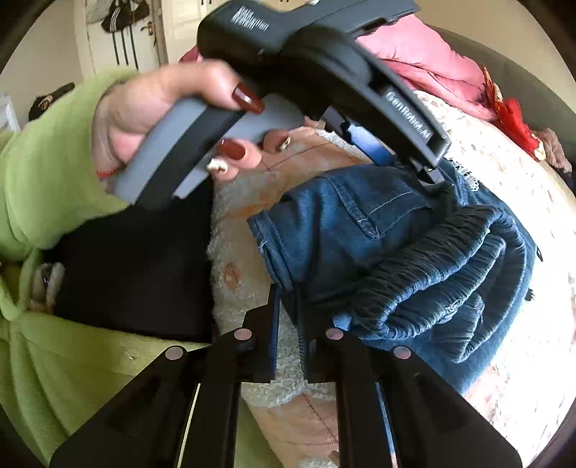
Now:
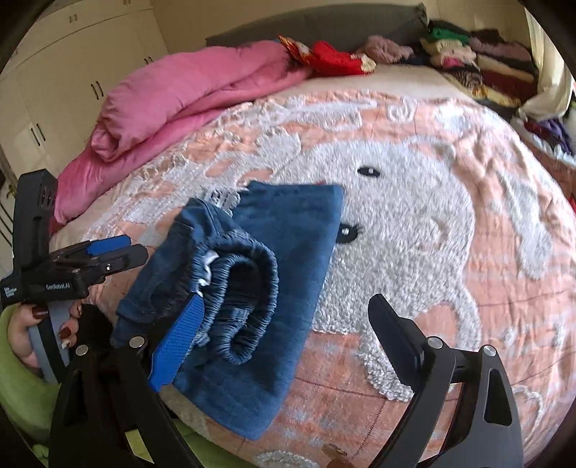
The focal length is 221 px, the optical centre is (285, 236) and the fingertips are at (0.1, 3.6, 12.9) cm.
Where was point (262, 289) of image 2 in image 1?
[494, 292]
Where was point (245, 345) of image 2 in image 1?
[469, 345]
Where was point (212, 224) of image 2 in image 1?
[460, 190]
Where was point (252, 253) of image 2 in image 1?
[513, 250]
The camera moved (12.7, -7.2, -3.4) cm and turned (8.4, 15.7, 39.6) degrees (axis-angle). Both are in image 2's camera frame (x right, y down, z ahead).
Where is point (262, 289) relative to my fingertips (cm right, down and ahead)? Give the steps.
In image 1: (494, 292)
Lens distortion: too large to triangulate
Depth by eye ≈ 15.1 cm
Right of the camera = (x − centre x) × depth / focal length = (262 − 285) × 15.1 / 221 = -1.6 cm
Down from the camera = (y − centre y) × depth / focal length = (289 − 236) × 15.1 / 221 = 3.6 cm
From the fingertips = (right, down, depth) − fingertips = (-1.6, 3.6, 15.1) − (0.1, 3.6, 12.9) = (-1.7, 0.0, 2.2) cm
Would the fingertips close on that exact spot? no
